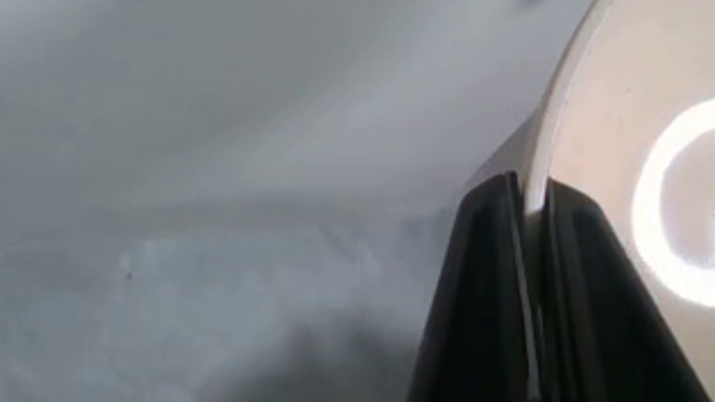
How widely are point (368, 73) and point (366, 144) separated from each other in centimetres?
11.4

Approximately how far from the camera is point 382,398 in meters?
0.77

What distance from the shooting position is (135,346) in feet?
2.44

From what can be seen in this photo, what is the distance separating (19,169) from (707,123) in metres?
0.40

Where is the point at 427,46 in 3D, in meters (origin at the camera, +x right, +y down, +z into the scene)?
(0.035, -0.074, 0.358)

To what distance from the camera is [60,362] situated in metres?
0.73

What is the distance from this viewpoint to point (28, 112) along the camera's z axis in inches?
15.04

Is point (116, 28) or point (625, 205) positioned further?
point (116, 28)

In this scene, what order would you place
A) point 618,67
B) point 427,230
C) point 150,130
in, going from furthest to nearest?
point 427,230, point 150,130, point 618,67

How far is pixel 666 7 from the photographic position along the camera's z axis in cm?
14.1

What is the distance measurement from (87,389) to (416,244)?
35.2 cm

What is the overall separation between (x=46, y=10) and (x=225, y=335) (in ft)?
1.66

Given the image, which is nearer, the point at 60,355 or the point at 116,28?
the point at 116,28

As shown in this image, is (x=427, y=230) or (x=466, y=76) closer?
(x=466, y=76)

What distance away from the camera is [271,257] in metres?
0.78

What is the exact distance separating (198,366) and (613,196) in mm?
645

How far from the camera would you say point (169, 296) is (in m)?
0.76

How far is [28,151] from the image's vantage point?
0.43 m

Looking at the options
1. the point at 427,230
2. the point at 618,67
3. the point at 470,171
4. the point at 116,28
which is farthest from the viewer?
the point at 427,230

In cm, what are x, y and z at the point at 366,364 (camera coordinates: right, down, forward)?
(1.1, 17.1, 77.6)

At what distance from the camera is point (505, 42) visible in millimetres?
361

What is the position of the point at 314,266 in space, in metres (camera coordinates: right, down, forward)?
(-0.042, 0.070, 0.789)

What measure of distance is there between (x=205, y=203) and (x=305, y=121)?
176 millimetres
